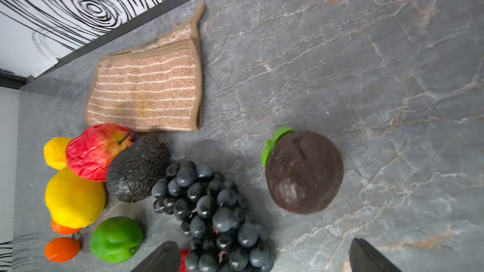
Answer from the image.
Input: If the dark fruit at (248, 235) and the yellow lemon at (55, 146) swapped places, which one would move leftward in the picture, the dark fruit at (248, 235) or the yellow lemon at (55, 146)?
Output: the dark fruit
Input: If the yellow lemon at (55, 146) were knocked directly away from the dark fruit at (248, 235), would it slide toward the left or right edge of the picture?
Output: left
